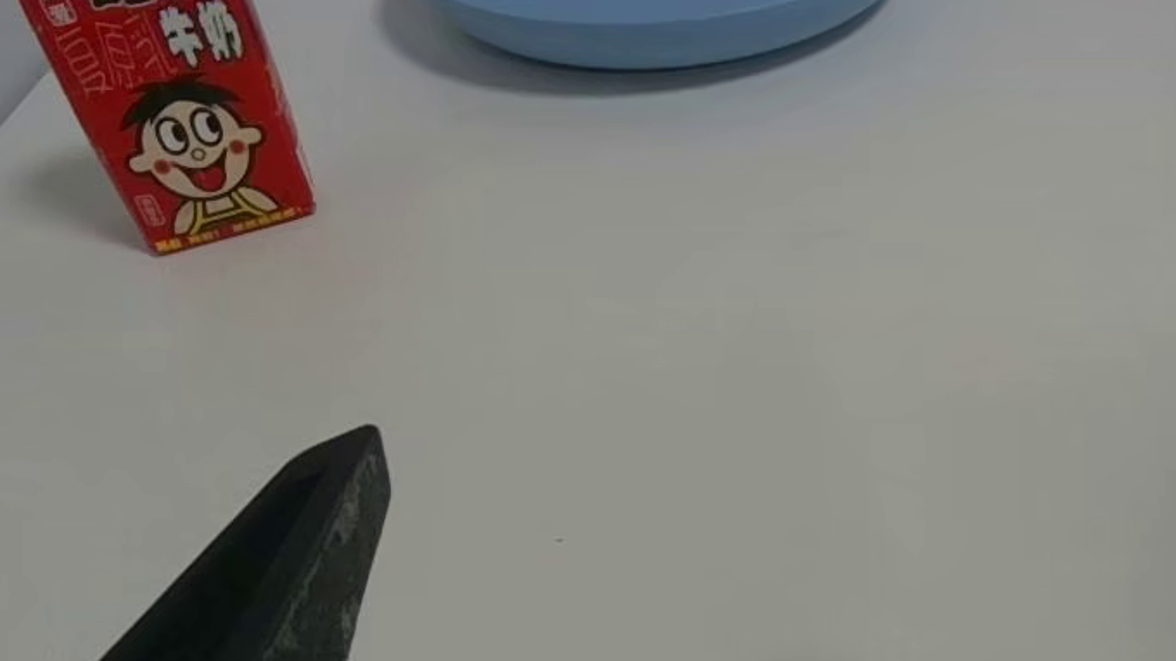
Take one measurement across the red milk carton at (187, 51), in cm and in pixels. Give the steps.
Physical size ~ 5.2 cm
Edge pixels: (61, 86), (264, 31)
Apparent size = sqrt((264 - 61)**2 + (86 - 31)**2) = 210 px
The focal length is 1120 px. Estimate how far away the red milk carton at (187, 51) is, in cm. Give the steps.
Distance from the camera = focal length * physical size / apparent size = 1120 * 5.2 / 210 = 27.7 cm
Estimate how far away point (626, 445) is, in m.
0.253
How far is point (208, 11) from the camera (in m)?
0.282
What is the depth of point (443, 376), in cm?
27.5
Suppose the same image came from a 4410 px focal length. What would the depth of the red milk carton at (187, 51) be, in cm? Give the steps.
Distance from the camera = focal length * physical size / apparent size = 4410 * 5.2 / 210 = 109.2 cm
